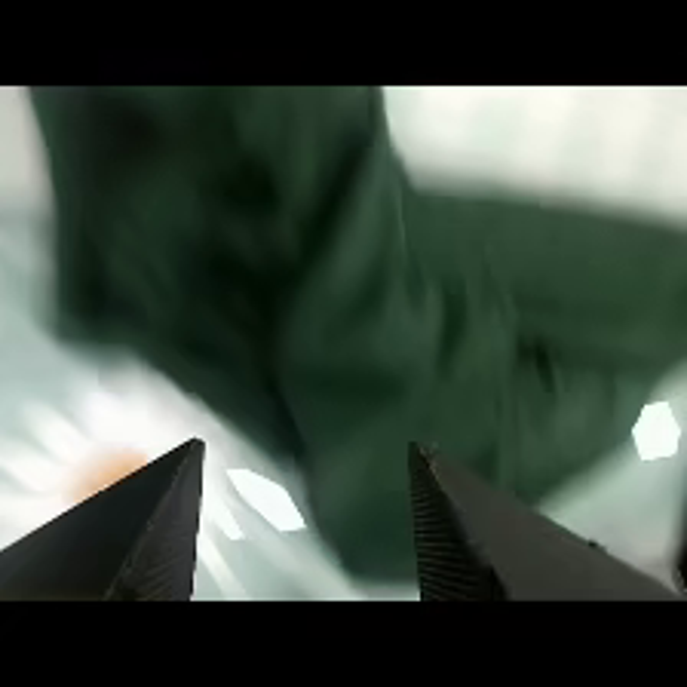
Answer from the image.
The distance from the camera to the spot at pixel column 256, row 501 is 14 inches.
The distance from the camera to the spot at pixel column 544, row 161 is 16 inches.
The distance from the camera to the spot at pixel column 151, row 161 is 11 inches.
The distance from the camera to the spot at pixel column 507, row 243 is 16 inches.
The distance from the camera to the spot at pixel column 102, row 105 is 10 inches.
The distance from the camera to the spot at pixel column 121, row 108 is 10 inches.
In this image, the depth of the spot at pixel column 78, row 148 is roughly 10 inches.
